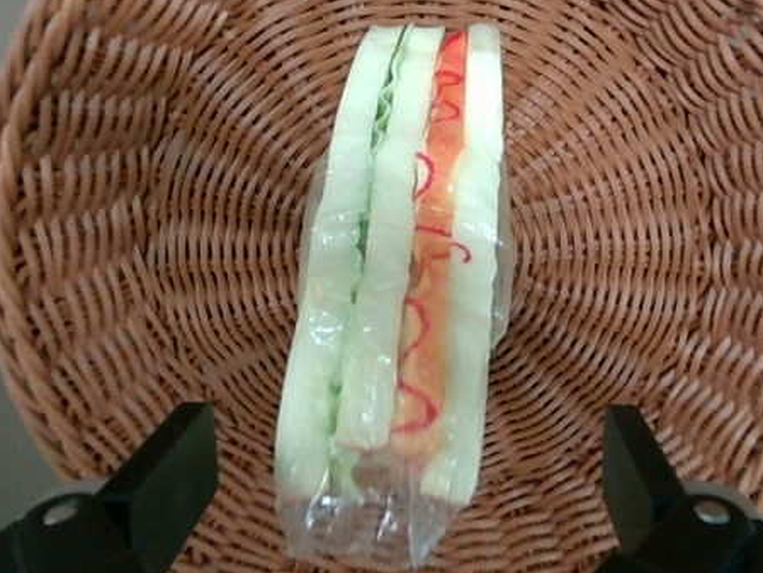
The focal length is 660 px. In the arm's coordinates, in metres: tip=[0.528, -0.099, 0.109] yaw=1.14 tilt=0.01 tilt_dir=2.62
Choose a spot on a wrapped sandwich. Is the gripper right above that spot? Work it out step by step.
Wrapped sandwich: at (400, 298)
Going straight down, the gripper lands at: (414, 415)
Error right in the picture ≈ -0.002 m
Error up in the picture ≈ 0.029 m
Picture right, in the arm's axes = (cos(yaw), sin(yaw)) = (cos(1.14), sin(1.14)) = (0.418, 0.909)
Picture up, in the arm's axes = (-sin(yaw), cos(yaw)) = (-0.909, 0.418)
Move = error right · picture right + error up · picture up = -0.002 · (0.418, 0.909) + 0.029 · (-0.909, 0.418) = (-0.027, 0.010) m
Target = tip + move = (0.528, -0.099) + (-0.027, 0.010) = (0.501, -0.089) m
Length of the move = √((-0.027)² + 0.010²) = 0.029 m
Lined up (within 0.02 m)? 0.029 ≥ 0.02, so no
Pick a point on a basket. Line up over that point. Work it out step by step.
Basket: at (731, 215)
Going straight down, the gripper lands at: (414, 415)
Error right in the picture ≈ 0.114 m
Error up in the picture ≈ 0.034 m
Picture right, in the arm's axes = (cos(yaw), sin(yaw)) = (cos(1.14), sin(1.14)) = (0.418, 0.909)
Picture up, in the arm's axes = (-sin(yaw), cos(yaw)) = (-0.909, 0.418)
Move = error right · picture right + error up · picture up = 0.114 · (0.418, 0.909) + 0.034 · (-0.909, 0.418) = (0.017, 0.118) m
Target = tip + move = (0.528, -0.099) + (0.017, 0.118) = (0.545, 0.019) m
Length of the move = √(0.017² + 0.118²) = 0.119 m
Already lined up (within 0.02 m)? 0.119 ≥ 0.02, so no
